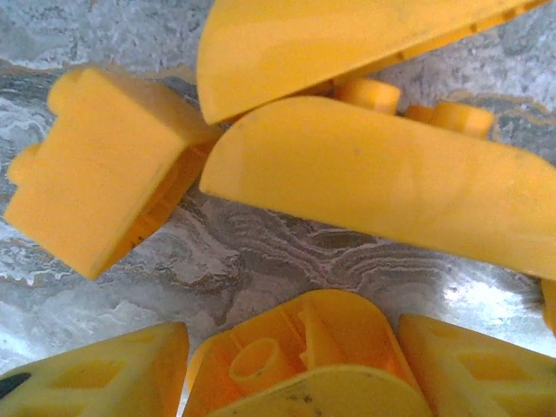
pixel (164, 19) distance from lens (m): 0.078
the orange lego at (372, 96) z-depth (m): 0.053
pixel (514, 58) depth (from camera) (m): 0.076
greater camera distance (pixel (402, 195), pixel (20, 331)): pixel (20, 331)
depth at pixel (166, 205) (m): 0.077
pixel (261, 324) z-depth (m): 0.091
